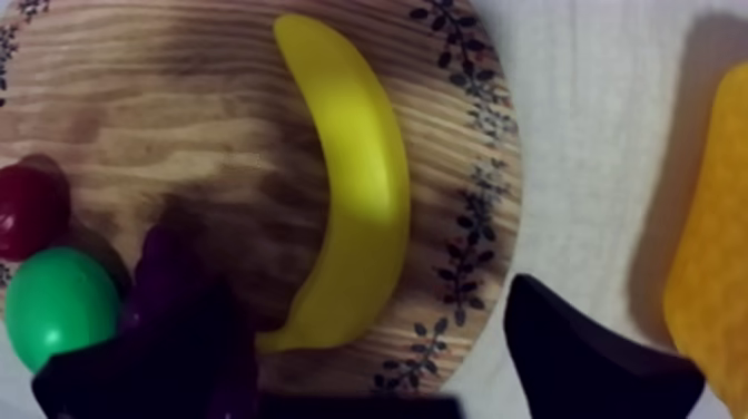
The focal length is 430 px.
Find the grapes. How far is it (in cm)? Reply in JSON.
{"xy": [178, 279], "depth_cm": 15.4}
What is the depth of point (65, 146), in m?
0.172
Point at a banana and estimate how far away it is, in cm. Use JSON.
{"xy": [356, 189], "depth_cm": 15.3}
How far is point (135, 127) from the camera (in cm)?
17.4
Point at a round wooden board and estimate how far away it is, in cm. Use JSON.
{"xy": [167, 100], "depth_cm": 17.3}
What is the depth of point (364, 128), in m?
0.149
